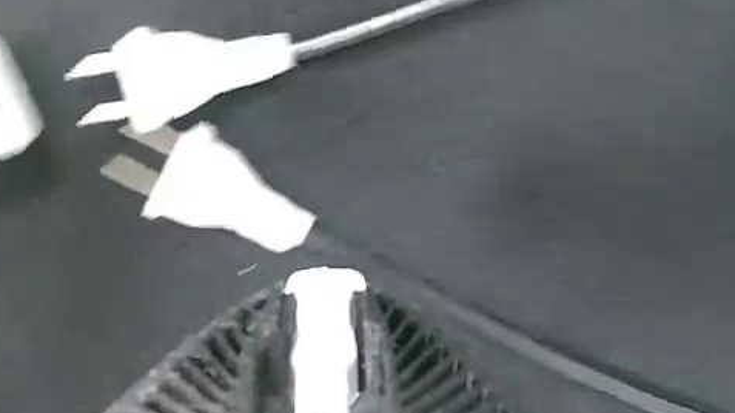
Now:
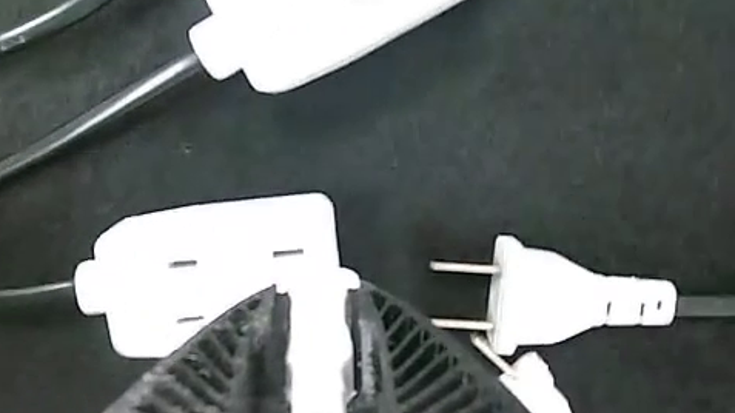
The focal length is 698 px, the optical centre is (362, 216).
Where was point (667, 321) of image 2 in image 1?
[293, 61]
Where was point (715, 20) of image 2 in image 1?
out of view
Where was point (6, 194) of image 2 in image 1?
out of view
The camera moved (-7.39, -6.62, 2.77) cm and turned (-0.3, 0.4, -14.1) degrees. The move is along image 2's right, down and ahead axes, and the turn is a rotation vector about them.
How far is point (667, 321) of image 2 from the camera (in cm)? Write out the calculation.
In image 1: (293, 61)
Lens distortion: small
Without the rotation = (293, 61) rotated by (0.3, -0.4, 14.1) degrees = (328, 44)
Shift in x = 328 - 667 = -339 px
Pixels from centre = 328 - 362 = -34 px
Depth = (focal length * move right - pixels from centre * move ahead) / shift = (698 * (-7.39) - (-34) * 2.77) / (-339) = (-5158.22 - (-94.18)) / (-339) = -5064.04 / (-339) = 14.9 cm
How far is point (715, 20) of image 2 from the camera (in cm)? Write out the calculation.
In image 1: out of view, so can't triangulate
Depth: about 14.2 cm
